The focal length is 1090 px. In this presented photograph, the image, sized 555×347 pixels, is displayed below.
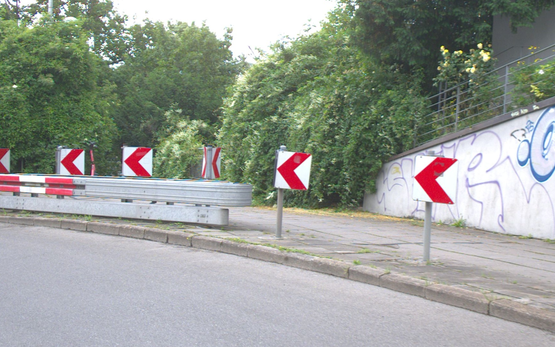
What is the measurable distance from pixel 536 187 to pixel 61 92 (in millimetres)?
20600

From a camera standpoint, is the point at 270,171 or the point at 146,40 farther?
the point at 146,40

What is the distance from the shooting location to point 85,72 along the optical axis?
3415 cm

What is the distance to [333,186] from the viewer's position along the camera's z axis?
72.1ft

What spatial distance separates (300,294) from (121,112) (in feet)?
90.4

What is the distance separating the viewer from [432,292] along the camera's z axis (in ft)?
33.7

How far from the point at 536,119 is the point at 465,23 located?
4340 millimetres

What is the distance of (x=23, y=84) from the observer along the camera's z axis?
106ft

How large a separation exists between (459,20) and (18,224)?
9527mm

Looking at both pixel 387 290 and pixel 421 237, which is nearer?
pixel 387 290

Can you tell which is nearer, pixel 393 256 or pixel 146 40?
pixel 393 256

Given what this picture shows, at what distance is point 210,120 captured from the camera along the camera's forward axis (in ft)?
119

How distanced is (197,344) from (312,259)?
4.19 meters

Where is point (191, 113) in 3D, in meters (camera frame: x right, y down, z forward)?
(-2.92, -2.01, 36.83)

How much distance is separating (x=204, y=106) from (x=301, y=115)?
50.2 feet

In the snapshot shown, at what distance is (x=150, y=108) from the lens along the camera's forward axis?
36950 millimetres

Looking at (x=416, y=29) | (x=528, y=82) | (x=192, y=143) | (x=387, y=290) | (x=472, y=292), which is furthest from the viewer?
(x=192, y=143)

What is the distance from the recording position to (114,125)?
3518 centimetres

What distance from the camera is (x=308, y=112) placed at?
2191cm

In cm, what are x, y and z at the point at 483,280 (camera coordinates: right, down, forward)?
(208, 107, 1099)

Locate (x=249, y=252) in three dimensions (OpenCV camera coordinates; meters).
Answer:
(-0.35, 1.01, 14.00)

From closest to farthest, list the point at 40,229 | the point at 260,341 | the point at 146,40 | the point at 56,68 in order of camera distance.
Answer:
the point at 260,341
the point at 40,229
the point at 56,68
the point at 146,40

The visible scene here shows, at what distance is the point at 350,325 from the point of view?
928cm
